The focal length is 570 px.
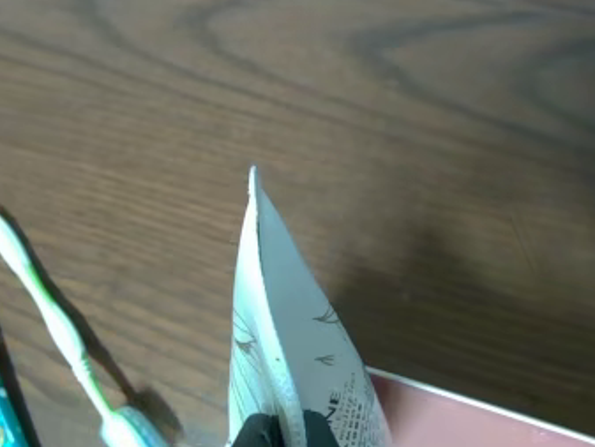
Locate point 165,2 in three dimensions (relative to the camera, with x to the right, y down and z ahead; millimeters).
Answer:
(-87, -145, 380)

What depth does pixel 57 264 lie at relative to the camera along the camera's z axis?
1.118ft

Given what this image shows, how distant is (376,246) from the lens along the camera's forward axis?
1.043 ft

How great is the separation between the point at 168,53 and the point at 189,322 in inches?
6.80

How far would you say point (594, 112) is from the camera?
1.058 ft

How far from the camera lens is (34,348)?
0.328 meters

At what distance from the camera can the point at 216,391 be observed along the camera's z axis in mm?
308

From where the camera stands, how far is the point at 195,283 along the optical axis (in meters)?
0.326

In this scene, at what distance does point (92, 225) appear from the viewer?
34.4cm

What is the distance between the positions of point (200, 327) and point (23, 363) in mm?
108

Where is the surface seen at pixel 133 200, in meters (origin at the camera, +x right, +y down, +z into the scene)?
(-0.100, -0.014, 0.345)

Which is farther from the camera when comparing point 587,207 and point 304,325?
point 587,207

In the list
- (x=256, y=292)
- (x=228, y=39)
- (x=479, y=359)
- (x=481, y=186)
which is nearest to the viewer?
(x=256, y=292)

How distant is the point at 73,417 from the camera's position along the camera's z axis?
0.314 meters

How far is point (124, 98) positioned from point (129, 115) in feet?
0.044

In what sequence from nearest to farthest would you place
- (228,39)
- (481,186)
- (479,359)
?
(479,359)
(481,186)
(228,39)

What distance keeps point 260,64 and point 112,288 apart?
16.3 centimetres

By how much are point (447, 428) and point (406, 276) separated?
80mm

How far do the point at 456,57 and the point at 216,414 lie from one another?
0.245 metres

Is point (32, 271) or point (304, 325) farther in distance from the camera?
point (32, 271)

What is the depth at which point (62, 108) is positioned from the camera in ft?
1.212

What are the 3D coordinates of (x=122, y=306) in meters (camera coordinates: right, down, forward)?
(-0.102, 0.048, 0.328)

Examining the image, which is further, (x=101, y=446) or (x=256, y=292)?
(x=101, y=446)
